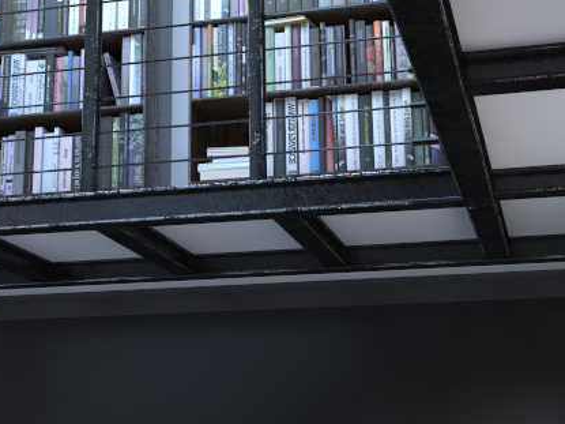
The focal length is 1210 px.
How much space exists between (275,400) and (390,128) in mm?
1035

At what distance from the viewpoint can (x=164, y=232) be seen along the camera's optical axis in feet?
12.7

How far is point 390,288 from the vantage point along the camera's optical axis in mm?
4249

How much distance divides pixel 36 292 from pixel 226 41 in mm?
1205

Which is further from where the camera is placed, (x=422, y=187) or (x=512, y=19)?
(x=422, y=187)

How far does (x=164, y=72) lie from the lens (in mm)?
4387

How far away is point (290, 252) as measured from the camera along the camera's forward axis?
4.18m

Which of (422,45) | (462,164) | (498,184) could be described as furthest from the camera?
(498,184)

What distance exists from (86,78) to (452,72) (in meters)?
1.59

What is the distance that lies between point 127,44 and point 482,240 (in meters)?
1.44

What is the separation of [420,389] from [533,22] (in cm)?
217

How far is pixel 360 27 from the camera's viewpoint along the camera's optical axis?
409 cm

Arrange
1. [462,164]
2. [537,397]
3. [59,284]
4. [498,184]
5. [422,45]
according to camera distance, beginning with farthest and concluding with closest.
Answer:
[59,284] → [537,397] → [498,184] → [462,164] → [422,45]

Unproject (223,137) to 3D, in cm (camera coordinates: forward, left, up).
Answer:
(437, 21, 27)

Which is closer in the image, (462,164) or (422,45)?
(422,45)

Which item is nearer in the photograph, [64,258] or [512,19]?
[512,19]

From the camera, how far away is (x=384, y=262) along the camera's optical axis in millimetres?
4104

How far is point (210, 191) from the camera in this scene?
337cm

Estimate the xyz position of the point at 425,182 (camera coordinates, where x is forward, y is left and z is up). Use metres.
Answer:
(3.24, -0.38, 0.08)

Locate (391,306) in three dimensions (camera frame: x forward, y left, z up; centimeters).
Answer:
(424, -37, -32)

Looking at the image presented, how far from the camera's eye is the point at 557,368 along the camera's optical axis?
407 centimetres

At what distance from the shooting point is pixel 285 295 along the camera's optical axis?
4326mm

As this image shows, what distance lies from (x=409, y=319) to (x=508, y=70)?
198 centimetres
